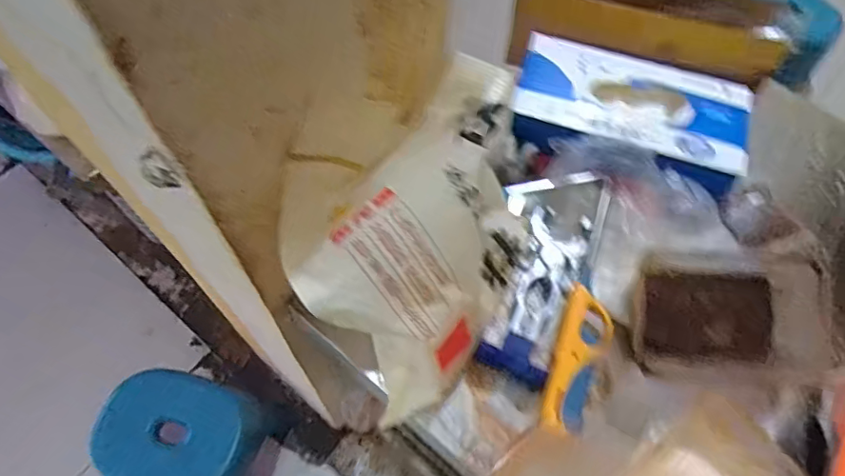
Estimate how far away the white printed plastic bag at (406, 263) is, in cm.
46.8
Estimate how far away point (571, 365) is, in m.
0.49
